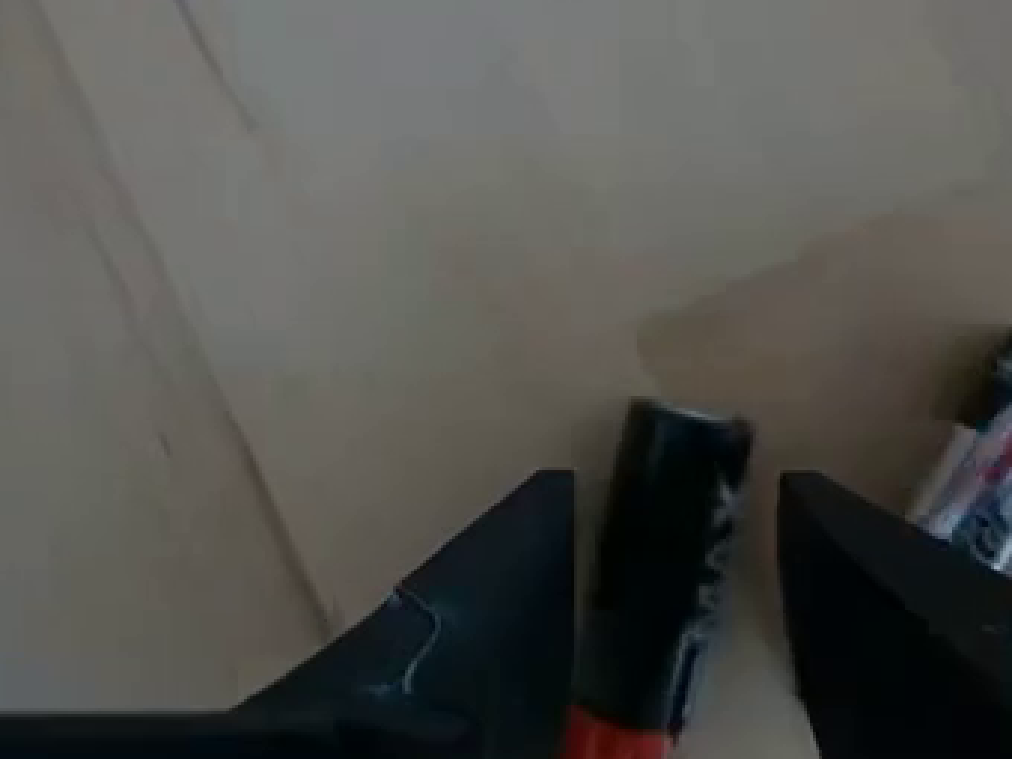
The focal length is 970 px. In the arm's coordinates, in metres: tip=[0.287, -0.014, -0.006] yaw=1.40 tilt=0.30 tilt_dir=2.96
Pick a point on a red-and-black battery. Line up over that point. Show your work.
Red-and-black battery: pixel (680, 468)
Where the gripper would land: (672, 506)
Gap right in the image ≈ 0.000 m
Gap up in the image ≈ 0.006 m
Image right, in the arm's axes = (cos(yaw), sin(yaw)) = (cos(1.40), sin(1.40)) = (0.170, 0.985)
Image up, in the arm's axes = (-sin(yaw), cos(yaw)) = (-0.985, 0.170)
Move = gap right × image right + gap up × image up = 0.000 × (0.170, 0.985) + 0.006 × (-0.985, 0.170) = (-0.006, 0.001) m
Goal = tip + move = (0.287, -0.014) + (-0.006, 0.001) = (0.281, -0.013) m
Length of the move = √((-0.006)² + 0.001²) = 0.006 m
Lined up to begin with (within 0.02 m)? 0.006 < 0.02, so yes
